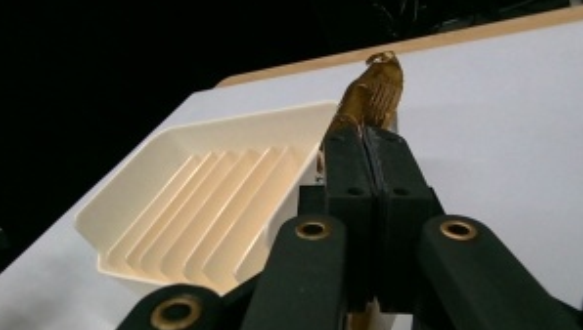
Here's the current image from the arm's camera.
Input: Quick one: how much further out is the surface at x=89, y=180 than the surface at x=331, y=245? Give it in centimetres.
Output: 123.6 centimeters.
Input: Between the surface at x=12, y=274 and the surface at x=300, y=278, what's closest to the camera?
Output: The surface at x=300, y=278.
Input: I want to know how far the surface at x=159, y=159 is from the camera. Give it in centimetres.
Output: 42.4 centimeters.
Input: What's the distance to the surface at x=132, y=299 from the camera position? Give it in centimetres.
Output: 40.7 centimeters.
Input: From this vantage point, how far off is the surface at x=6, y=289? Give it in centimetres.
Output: 55.1 centimeters.
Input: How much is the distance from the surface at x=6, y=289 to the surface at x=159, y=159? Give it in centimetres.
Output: 29.8 centimeters.
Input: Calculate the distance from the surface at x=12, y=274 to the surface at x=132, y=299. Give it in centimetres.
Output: 26.9 centimeters.
